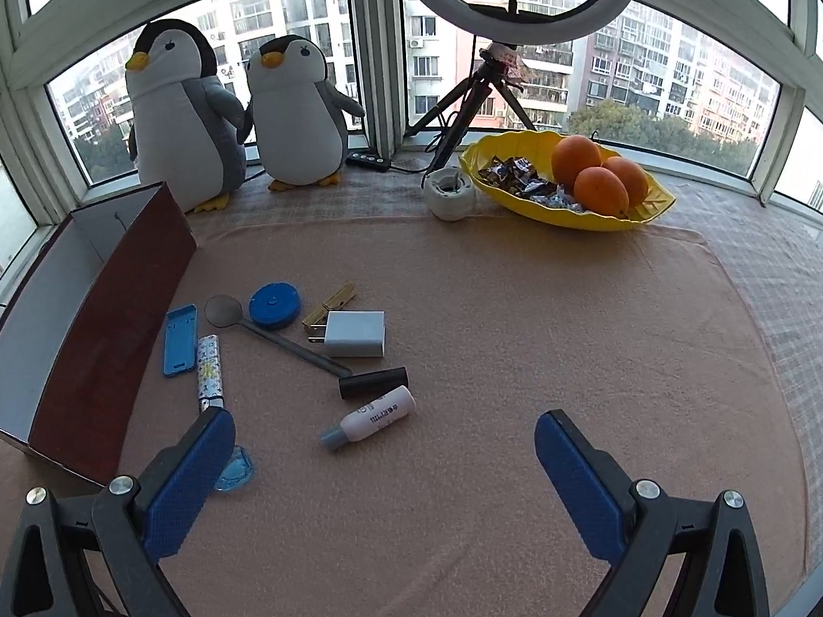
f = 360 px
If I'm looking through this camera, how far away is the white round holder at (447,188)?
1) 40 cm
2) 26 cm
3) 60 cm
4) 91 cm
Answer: 1
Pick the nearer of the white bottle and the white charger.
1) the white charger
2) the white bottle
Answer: 2
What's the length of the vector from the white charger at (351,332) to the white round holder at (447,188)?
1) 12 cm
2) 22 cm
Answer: 2
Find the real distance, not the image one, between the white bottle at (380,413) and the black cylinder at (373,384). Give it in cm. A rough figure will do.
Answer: 3 cm
